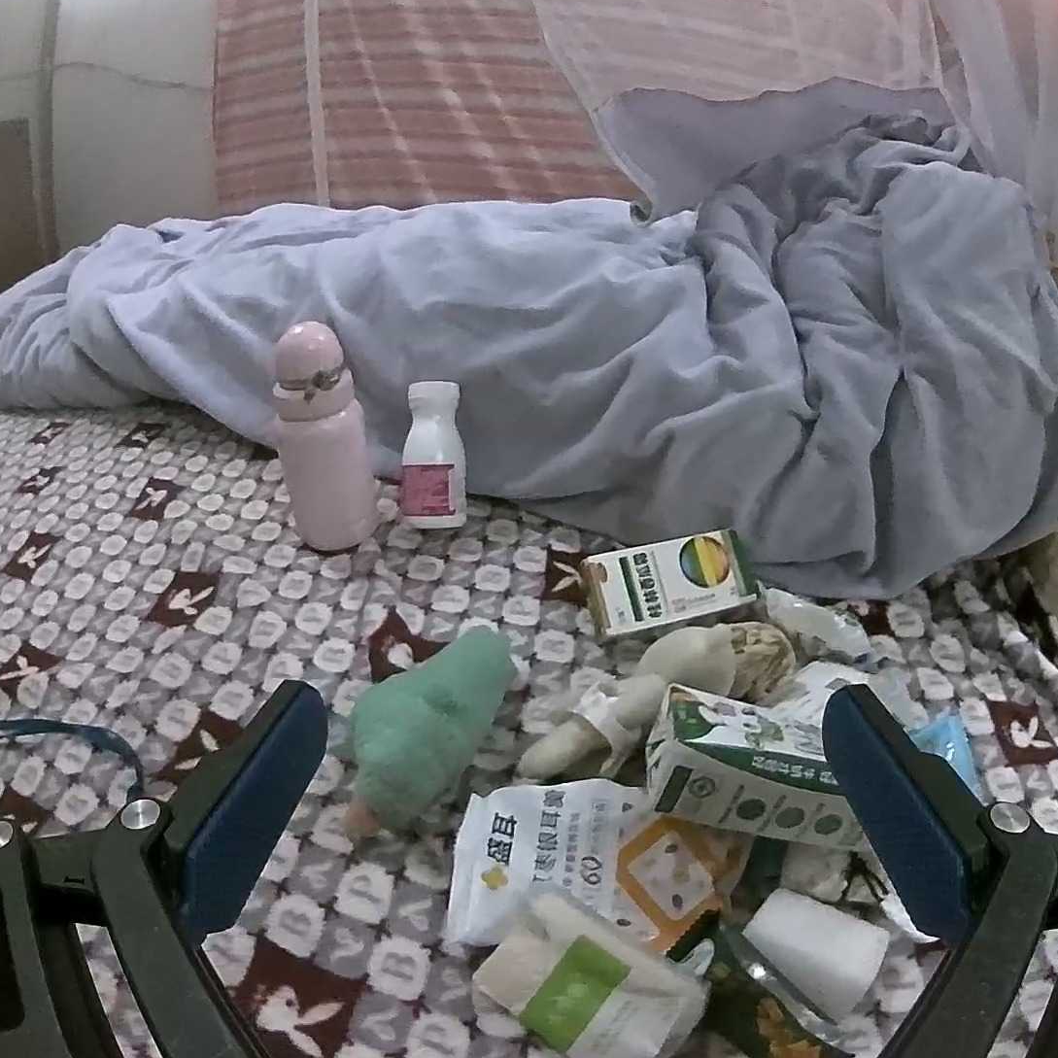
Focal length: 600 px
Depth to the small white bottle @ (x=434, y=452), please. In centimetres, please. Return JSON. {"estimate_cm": 42.4}
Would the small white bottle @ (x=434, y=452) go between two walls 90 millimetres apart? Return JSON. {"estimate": true}
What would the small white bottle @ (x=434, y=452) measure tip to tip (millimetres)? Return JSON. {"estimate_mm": 109}
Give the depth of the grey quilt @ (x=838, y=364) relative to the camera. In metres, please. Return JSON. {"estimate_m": 0.361}
